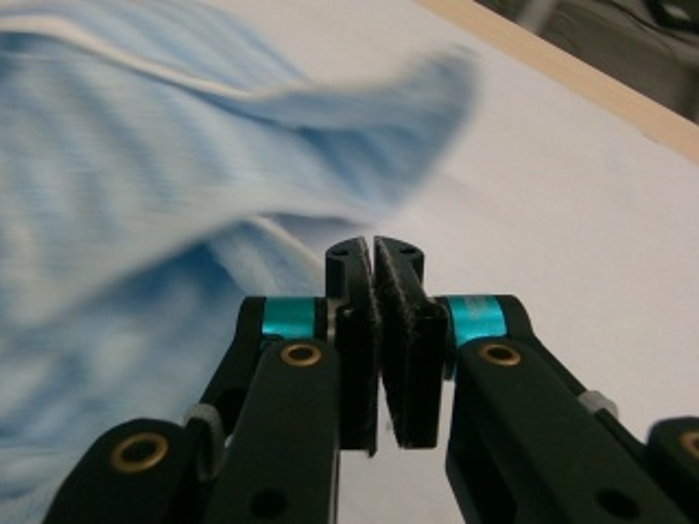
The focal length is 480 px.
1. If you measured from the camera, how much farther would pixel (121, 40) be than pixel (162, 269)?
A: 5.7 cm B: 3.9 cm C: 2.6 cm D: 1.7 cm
A
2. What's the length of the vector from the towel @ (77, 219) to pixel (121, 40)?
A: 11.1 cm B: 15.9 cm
A
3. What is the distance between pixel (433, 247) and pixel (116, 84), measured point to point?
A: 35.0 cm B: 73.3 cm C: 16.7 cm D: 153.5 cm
C
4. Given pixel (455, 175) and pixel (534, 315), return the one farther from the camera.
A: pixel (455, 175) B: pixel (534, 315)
A
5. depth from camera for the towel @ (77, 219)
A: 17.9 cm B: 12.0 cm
A
